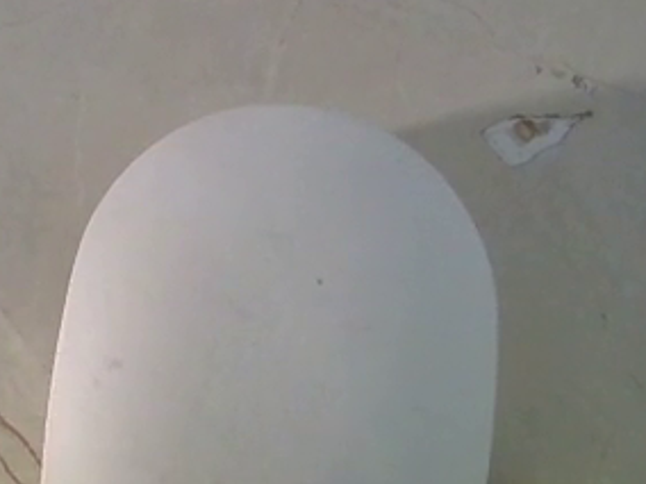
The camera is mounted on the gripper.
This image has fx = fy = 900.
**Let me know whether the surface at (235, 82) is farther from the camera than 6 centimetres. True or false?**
True.

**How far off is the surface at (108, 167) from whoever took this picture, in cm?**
11

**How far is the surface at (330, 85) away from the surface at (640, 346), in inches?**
2

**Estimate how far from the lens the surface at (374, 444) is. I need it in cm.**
8

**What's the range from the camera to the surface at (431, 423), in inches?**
3

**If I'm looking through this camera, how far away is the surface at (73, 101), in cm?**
11

